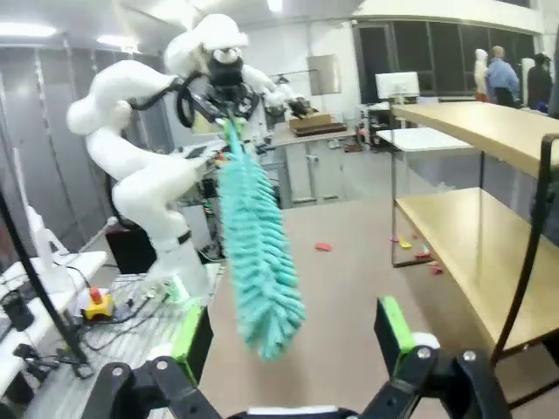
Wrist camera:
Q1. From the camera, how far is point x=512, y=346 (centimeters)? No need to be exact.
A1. 23 cm

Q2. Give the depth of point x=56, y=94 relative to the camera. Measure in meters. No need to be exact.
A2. 3.32 m

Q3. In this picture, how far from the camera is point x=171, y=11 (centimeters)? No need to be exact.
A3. 350 cm

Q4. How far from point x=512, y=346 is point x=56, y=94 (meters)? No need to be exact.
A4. 4.88 m

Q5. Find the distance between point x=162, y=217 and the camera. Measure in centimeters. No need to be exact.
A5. 79 cm

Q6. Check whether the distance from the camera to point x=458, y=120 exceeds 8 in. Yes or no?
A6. yes

